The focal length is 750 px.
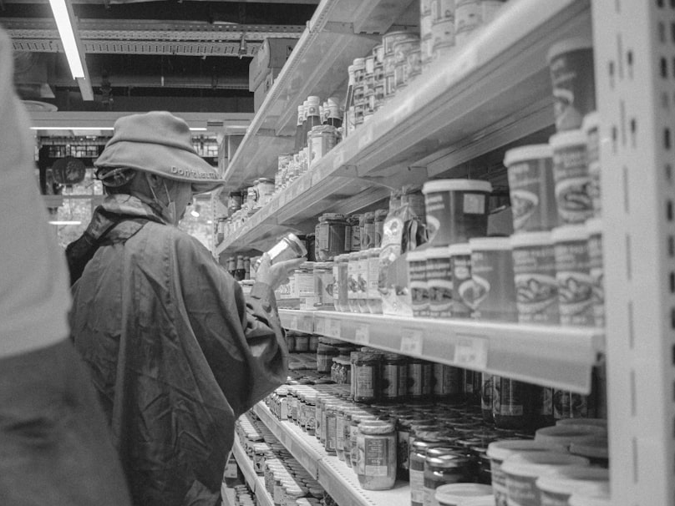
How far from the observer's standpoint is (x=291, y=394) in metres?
3.34

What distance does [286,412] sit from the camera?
343 cm

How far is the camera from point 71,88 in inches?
350

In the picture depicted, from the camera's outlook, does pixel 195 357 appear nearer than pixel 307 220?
Yes

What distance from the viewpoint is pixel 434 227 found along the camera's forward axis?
146 cm

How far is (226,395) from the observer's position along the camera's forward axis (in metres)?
2.42

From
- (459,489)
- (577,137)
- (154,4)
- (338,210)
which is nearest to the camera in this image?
(577,137)

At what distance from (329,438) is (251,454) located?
205cm

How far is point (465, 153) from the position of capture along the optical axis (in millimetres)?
2057

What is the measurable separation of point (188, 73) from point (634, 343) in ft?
26.0

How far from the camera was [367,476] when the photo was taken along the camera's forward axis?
2027mm

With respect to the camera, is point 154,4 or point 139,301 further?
point 154,4

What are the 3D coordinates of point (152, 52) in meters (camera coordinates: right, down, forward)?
(-1.68, -1.83, 6.78)

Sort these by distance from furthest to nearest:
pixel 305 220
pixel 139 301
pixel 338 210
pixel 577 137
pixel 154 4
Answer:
pixel 154 4 > pixel 305 220 > pixel 338 210 > pixel 139 301 > pixel 577 137

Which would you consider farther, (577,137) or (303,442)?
(303,442)

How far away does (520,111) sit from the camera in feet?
5.62

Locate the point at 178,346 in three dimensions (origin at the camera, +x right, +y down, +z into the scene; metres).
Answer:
(-0.49, 0.29, 2.28)

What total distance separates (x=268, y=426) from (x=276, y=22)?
12.9 ft

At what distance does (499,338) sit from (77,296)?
1.67 m

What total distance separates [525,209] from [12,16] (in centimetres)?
619

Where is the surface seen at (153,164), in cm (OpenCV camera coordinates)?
(-63, -30, 255)

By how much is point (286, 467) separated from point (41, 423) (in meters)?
3.16

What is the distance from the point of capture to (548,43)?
1199 millimetres
